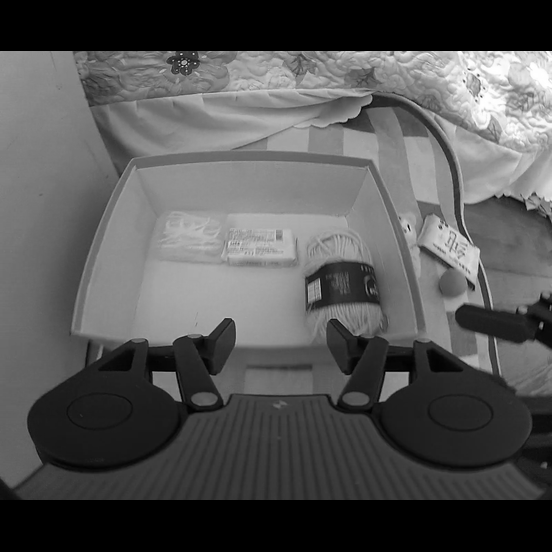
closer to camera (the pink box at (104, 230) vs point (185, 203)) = pink box at (104, 230)
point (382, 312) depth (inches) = 9.7
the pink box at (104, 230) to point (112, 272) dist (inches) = 1.7
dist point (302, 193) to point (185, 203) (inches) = 6.0
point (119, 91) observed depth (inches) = 9.6
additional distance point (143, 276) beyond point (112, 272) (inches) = 2.8
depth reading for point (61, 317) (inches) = 7.8
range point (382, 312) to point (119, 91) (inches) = 17.1
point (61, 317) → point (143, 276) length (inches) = 4.7
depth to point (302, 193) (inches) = 12.5
